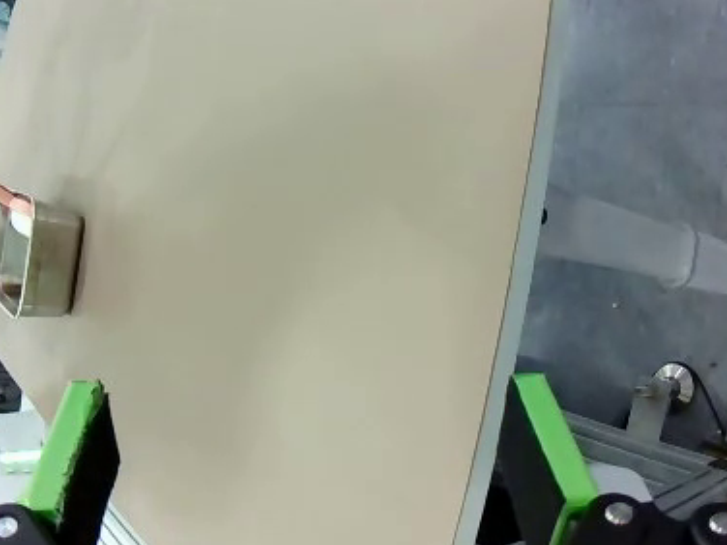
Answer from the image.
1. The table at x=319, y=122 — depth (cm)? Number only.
38.9
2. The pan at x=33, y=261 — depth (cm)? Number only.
62.2
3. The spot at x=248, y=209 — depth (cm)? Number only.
43.8
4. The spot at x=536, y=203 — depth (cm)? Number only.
28.6
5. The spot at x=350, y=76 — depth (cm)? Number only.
37.3
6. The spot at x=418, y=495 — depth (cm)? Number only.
31.0
